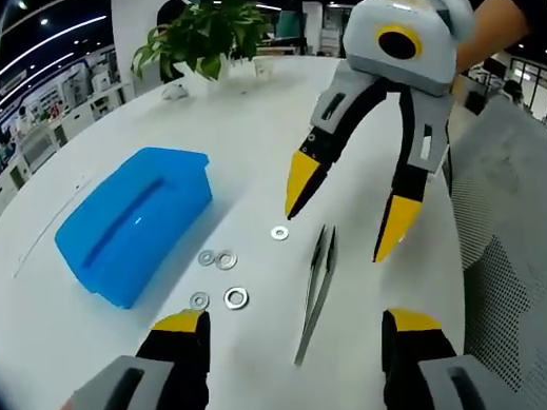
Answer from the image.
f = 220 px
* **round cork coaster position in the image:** No round cork coaster in this image
